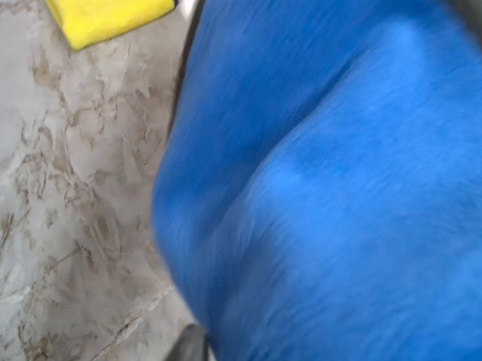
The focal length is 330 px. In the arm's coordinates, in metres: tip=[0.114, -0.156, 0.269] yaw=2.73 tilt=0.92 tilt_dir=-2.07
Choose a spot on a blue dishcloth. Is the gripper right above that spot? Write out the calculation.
Blue dishcloth: pixel (380, 161)
Going straight down, the gripper lands at: (240, 322)
Gap right in the image ≈ 0.028 m
Gap up in the image ≈ 0.040 m
Image right, in the arm's axes = (cos(yaw), sin(yaw)) = (cos(2.73), sin(2.73)) = (-0.916, 0.400)
Image up, in the arm's axes = (-sin(yaw), cos(yaw)) = (-0.400, -0.916)
Move = gap right * image right + gap up * image up = 0.028 * (-0.916, 0.400) + 0.040 * (-0.400, -0.916) = (-0.042, -0.025) m
Target = tip + move = (0.114, -0.156) + (-0.042, -0.025) = (0.072, -0.181) m
Length of the move = sqrt((-0.042)^2 + (-0.025)^2) = 0.049 m
Lined up (within 0.02 m)? 0.049 >= 0.02, so no
